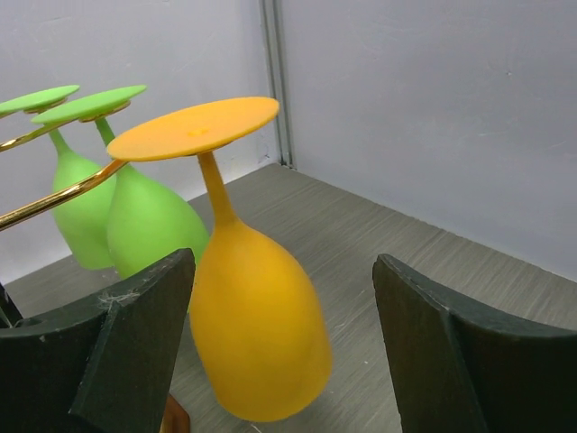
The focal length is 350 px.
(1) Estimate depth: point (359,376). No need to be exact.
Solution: 344 mm
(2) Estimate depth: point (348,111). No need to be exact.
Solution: 656 mm
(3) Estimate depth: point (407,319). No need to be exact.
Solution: 109 mm
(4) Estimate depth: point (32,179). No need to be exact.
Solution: 525 mm
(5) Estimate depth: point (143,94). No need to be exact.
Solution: 589 mm
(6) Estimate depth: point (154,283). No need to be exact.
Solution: 105 mm
